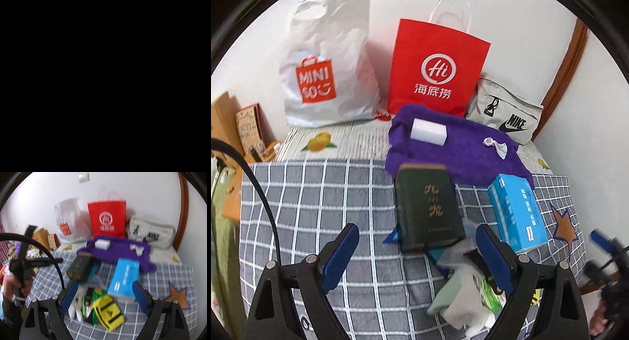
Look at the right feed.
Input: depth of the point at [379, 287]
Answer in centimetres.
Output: about 18.0 centimetres
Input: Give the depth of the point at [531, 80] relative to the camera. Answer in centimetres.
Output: about 46.5 centimetres
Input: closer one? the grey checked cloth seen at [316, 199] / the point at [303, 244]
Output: the point at [303, 244]
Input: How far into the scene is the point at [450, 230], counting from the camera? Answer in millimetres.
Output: about 195 millimetres
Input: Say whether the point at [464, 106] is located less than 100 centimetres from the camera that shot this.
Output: yep
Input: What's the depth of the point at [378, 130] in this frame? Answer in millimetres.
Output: about 371 millimetres
